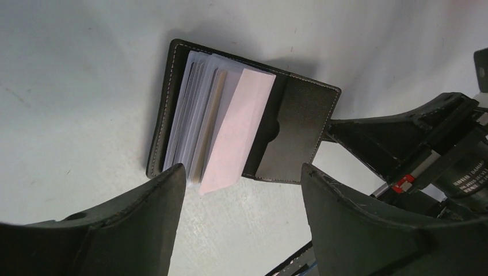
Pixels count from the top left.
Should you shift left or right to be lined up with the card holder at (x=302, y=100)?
Right.
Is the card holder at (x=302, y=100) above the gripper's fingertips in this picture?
Yes.
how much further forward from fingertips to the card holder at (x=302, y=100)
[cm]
About 8.5 cm.
